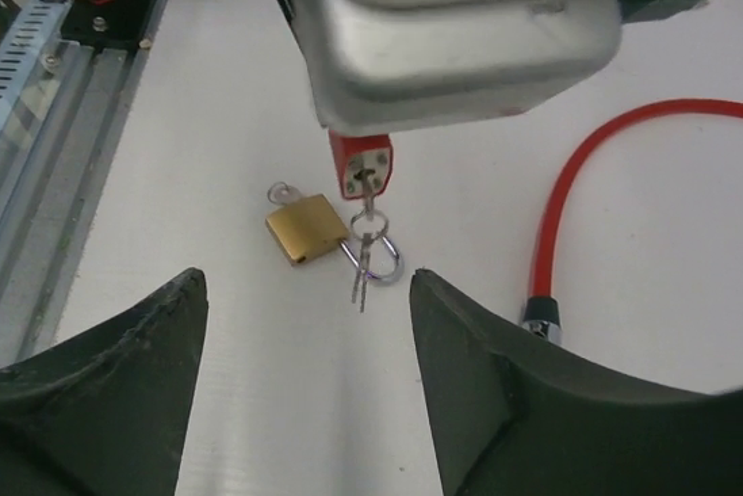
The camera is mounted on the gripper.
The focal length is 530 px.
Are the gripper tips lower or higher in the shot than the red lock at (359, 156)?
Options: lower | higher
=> lower
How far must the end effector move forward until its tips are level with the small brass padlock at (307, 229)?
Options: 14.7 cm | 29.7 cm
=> 14.7 cm
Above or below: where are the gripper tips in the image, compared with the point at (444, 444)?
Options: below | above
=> above
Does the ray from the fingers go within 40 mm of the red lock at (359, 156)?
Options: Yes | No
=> Yes
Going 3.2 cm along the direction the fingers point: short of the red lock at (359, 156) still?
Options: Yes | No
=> Yes
